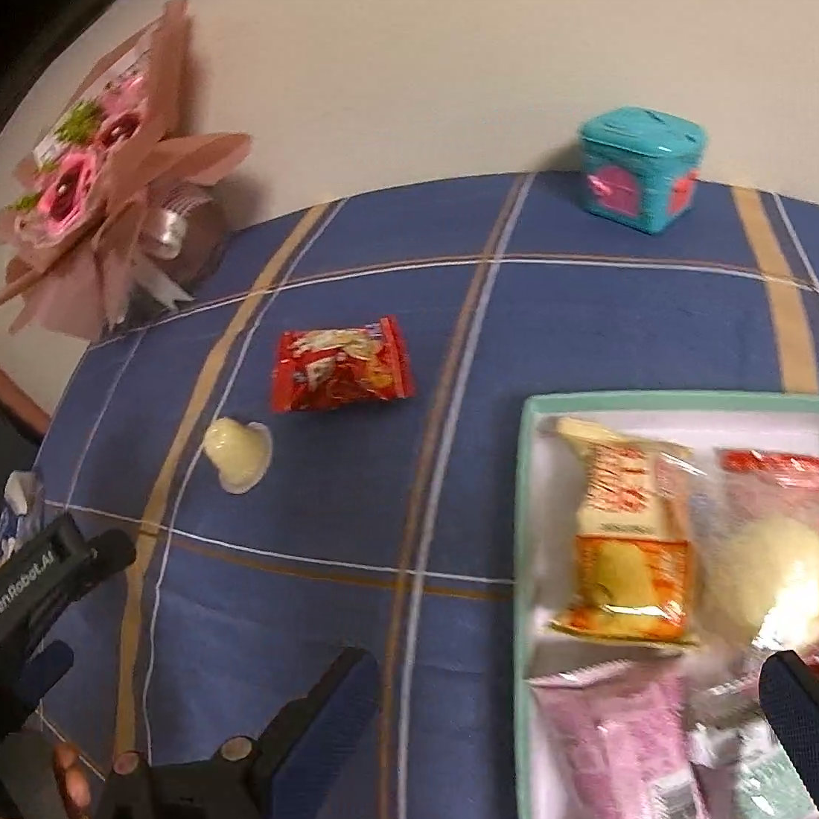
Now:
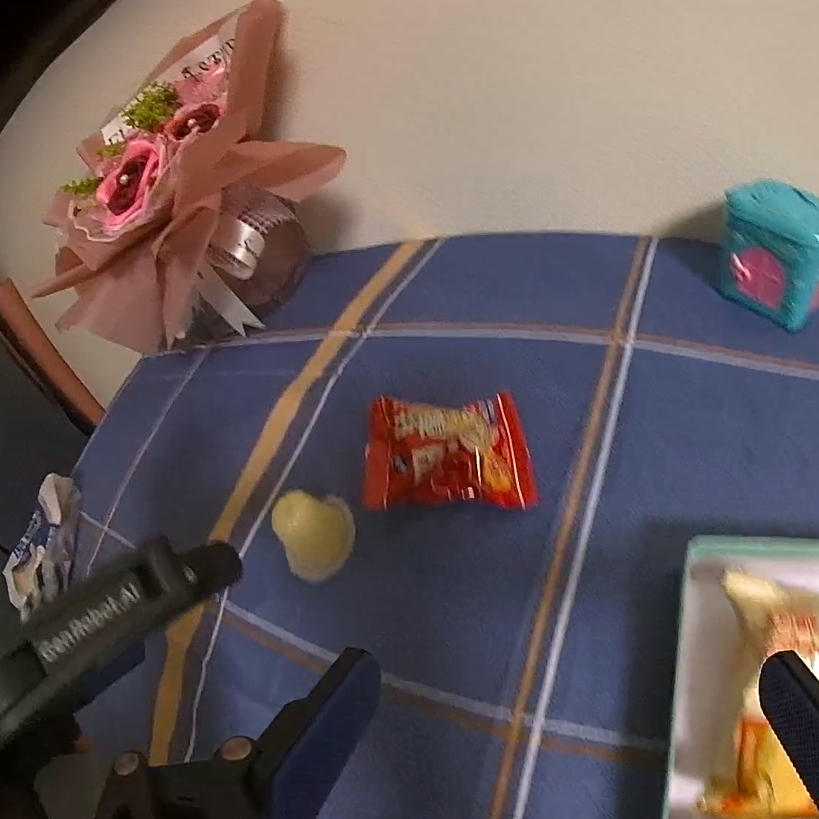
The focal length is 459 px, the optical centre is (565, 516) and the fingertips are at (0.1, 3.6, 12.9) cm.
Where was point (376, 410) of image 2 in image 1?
[282, 343]
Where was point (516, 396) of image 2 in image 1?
[399, 316]
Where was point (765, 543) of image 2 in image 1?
[597, 393]
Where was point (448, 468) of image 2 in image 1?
[340, 377]
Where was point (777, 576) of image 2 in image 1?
[622, 427]
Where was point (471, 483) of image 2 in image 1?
[359, 386]
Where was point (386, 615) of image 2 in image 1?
[297, 507]
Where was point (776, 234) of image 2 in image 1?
[625, 150]
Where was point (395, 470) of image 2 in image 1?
[295, 381]
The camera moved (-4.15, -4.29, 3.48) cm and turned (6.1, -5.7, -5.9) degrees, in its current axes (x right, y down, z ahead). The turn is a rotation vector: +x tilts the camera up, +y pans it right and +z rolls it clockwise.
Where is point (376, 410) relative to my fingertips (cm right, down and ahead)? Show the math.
Same point in image 1: (282, 343)
Lens distortion: too large to triangulate
Depth: about 21.7 cm
Right of the camera: about -9.7 cm
Down from the camera: about -5.5 cm
Offset = (right, down, depth) - fingertips = (-9.7, -5.5, 21.7) - (0.1, 3.6, 12.9) = (-9.8, -9.1, 8.8) cm
Between the fingers? no
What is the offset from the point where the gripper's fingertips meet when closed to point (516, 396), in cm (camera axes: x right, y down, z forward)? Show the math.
Same point in image 1: (399, 316)
Lens distortion: too large to triangulate
Depth: about 25.8 cm
Right of the camera: about -2.8 cm
Down from the camera: about -7.0 cm
Offset = (right, down, depth) - fingertips = (-2.8, -7.0, 25.8) - (0.1, 3.6, 12.9) = (-2.9, -10.6, 12.9) cm
Between the fingers? no
